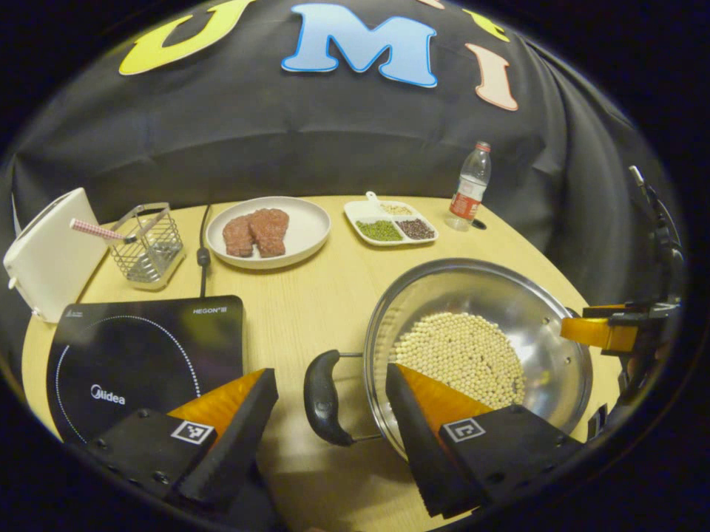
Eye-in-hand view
What's the distance to the cooktop @ column 142, row 355 from the camera position (cm)?
Roughly 13.8 centimetres.
Is the pot @ column 482, row 295 more than 40 centimetres from where the picture was taken? Yes or no?
no
Which is closer to where the photo was taken from, pixel column 501, row 190 or pixel column 430, row 288?
Going with pixel column 430, row 288.
